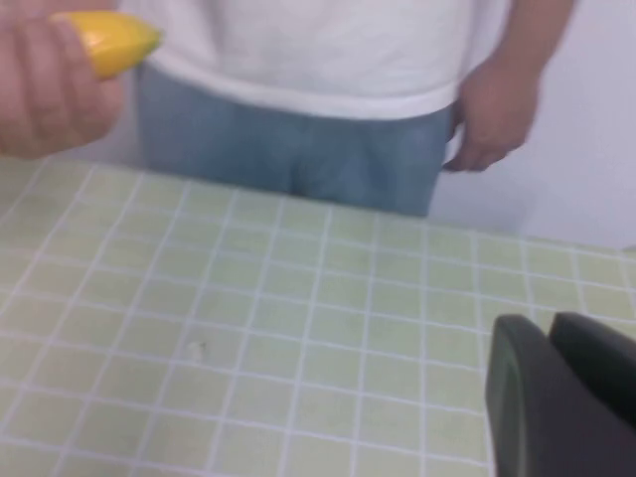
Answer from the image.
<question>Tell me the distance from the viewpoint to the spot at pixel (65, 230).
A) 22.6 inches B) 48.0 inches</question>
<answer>A</answer>
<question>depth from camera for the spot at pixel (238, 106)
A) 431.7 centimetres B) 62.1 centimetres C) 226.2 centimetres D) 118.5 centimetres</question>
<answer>B</answer>
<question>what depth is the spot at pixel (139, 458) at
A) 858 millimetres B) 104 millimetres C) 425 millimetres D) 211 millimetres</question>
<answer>C</answer>
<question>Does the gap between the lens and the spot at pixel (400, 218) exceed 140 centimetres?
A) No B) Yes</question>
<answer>A</answer>
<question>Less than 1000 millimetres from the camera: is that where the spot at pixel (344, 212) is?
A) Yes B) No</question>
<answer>A</answer>
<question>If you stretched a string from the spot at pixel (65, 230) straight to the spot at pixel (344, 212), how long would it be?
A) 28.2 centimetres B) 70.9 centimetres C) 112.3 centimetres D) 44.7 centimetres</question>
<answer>A</answer>
